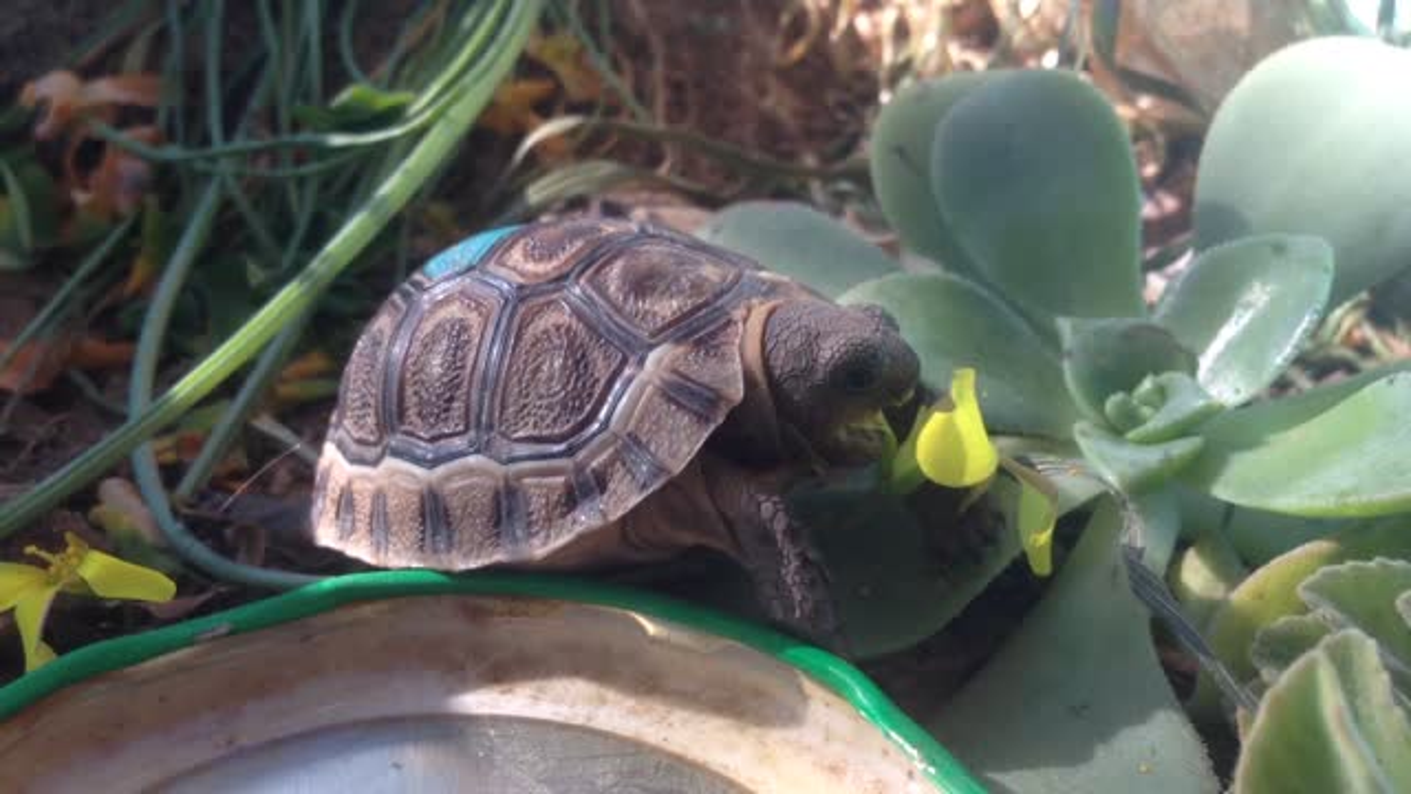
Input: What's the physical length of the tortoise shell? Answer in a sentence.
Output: It's about 0.057 meters long.
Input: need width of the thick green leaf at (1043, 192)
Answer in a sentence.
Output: It measures about 0.025 meters.
